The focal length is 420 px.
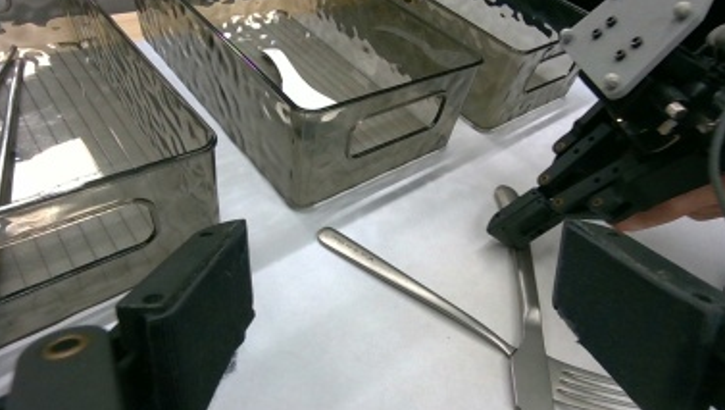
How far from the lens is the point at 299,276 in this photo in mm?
236

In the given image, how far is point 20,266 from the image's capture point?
0.689 feet

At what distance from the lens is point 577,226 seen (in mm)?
87

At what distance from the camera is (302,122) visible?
0.218 m

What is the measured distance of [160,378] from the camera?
0.217 feet

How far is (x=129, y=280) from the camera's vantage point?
205mm

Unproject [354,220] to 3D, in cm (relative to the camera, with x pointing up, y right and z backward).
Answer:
(-1.0, -0.5, -27.2)

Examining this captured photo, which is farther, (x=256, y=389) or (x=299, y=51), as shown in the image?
(x=299, y=51)

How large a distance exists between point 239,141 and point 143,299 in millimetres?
238

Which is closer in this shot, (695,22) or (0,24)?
(695,22)

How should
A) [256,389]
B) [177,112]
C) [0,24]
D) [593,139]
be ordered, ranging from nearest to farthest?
1. [256,389]
2. [177,112]
3. [593,139]
4. [0,24]

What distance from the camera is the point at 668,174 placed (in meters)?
0.195

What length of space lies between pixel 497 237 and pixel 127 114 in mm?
270

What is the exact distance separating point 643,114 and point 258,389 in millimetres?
222

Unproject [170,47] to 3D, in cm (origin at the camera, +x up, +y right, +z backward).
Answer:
(12.5, -15.2, -33.4)

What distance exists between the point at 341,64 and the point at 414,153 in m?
0.143

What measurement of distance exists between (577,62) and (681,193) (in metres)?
0.084

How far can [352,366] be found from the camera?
0.676 ft

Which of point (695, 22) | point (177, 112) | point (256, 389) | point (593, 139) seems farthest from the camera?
point (593, 139)

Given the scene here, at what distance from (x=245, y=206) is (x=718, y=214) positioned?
273 mm

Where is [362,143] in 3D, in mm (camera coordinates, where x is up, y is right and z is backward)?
(47, 0, -322)

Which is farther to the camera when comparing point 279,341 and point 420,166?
point 420,166

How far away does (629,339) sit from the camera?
0.072 m
